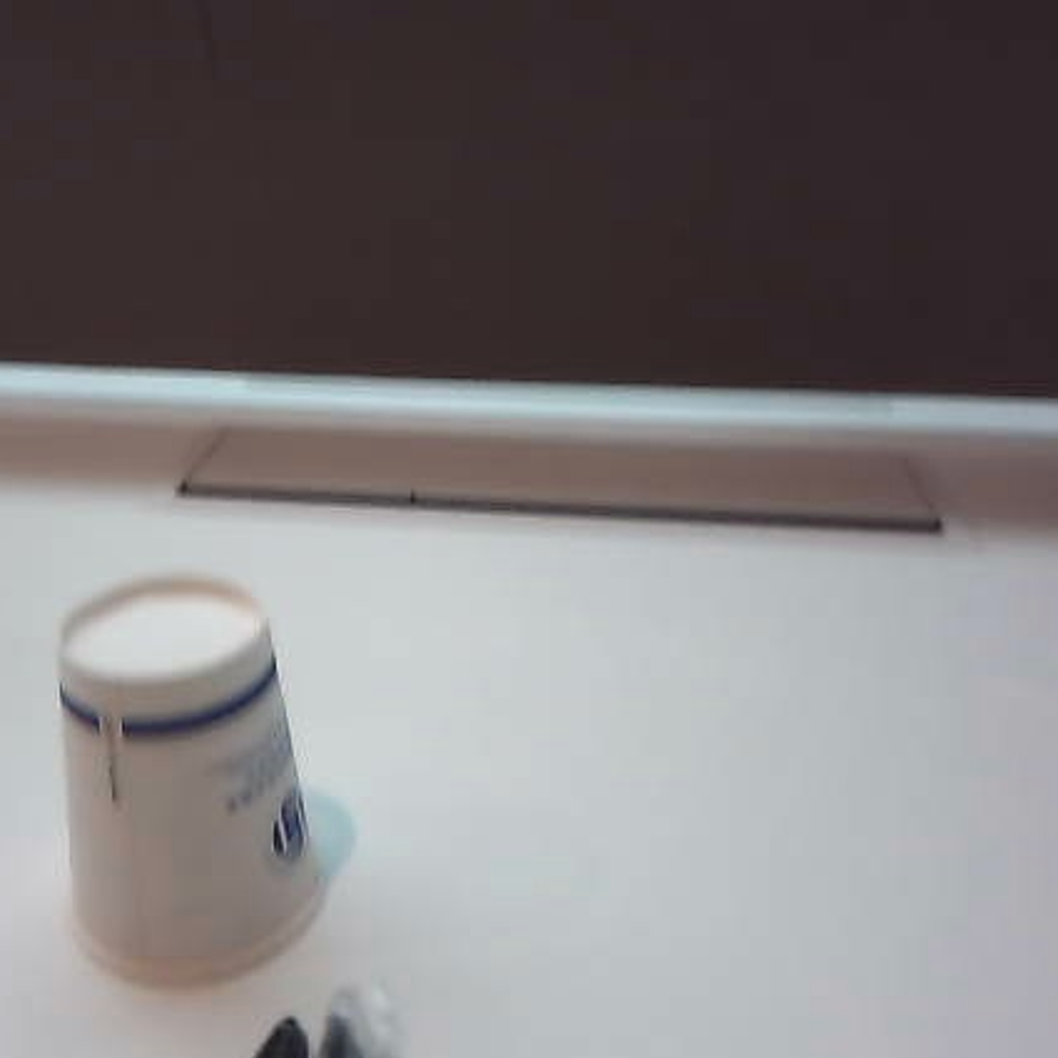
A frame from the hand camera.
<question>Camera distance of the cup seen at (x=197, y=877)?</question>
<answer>293 millimetres</answer>
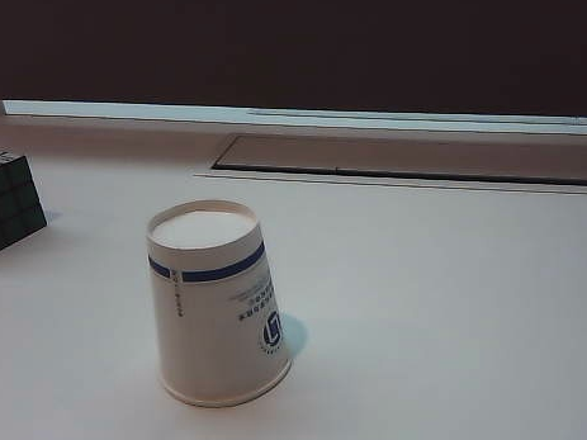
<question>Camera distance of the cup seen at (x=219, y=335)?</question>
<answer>279 millimetres</answer>
